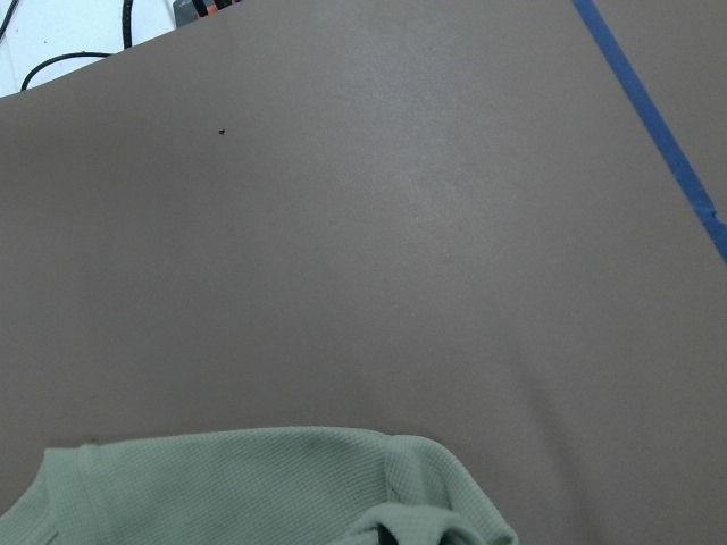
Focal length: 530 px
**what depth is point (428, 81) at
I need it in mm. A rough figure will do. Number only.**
296

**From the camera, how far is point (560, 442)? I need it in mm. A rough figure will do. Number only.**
241

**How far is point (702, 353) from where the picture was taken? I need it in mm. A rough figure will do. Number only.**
243

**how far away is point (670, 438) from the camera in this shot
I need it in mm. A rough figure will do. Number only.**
236

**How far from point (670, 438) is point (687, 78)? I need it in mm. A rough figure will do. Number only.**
186

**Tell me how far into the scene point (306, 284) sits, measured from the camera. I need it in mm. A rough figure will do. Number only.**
274

